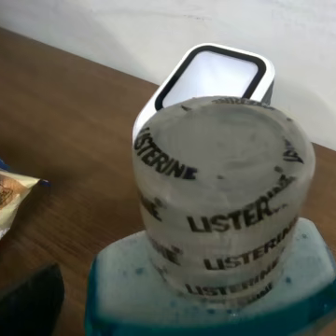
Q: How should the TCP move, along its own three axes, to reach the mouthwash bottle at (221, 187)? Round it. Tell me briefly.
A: 0.00 meters to the right, 0.05 meters up and 0.03 meters back to get there.
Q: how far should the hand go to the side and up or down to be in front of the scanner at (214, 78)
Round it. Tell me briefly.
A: Go 0.00 meters to the right and 0.03 meters up.
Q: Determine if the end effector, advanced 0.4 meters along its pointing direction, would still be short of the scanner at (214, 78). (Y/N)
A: N
